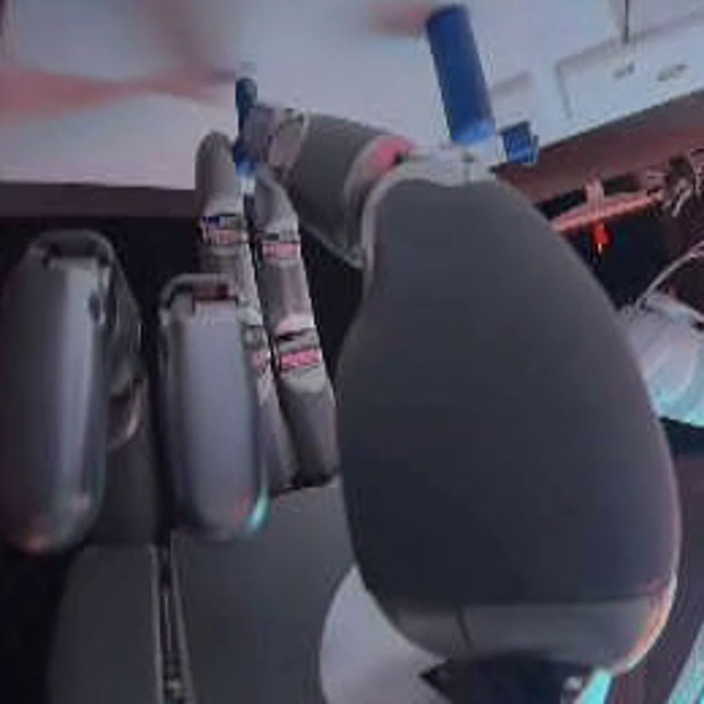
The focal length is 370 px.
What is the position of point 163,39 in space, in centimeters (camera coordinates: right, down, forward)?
(-6.5, -8.1, 9.3)

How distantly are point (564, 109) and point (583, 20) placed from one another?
110 mm

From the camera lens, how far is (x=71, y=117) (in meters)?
0.114

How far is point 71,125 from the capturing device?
119mm

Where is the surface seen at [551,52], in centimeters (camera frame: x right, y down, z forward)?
(10.7, -12.3, 14.7)

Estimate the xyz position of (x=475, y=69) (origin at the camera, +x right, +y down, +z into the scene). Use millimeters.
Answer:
(41, -74, 101)

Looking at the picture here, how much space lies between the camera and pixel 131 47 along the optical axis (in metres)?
0.091

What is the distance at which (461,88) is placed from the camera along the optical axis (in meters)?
0.101

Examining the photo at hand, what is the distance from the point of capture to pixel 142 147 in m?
0.160

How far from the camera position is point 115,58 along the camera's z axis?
93 millimetres

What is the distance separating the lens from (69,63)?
85mm

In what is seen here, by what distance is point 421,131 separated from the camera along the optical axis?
0.228m

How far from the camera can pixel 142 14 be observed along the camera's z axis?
8.0cm

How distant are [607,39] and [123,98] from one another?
0.792 feet
